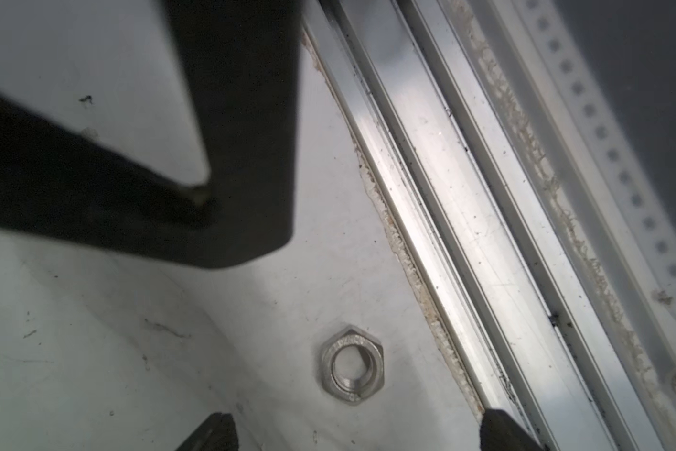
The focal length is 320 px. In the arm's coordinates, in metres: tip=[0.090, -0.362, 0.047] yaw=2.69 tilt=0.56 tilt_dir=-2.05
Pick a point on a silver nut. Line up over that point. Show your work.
Silver nut: at (350, 390)
Where the gripper would land: (343, 382)
Gap right in the picture ≈ 0.003 m
Gap up in the picture ≈ -0.004 m
Picture right, in the arm's axes = (cos(yaw), sin(yaw)) = (cos(2.69), sin(2.69)) = (-0.900, 0.436)
Picture up, in the arm's axes = (-sin(yaw), cos(yaw)) = (-0.436, -0.900)
Move = gap right * picture right + gap up * picture up = 0.003 * (-0.900, 0.436) + (-0.004) * (-0.436, -0.900) = (-0.001, 0.005) m
Target = tip + move = (0.090, -0.362) + (-0.001, 0.005) = (0.089, -0.357) m
Distance to move = sqrt((-0.001)^2 + 0.005^2) = 0.005 m
Lined up before the move (within 0.02 m)? 0.005 < 0.02, so yes
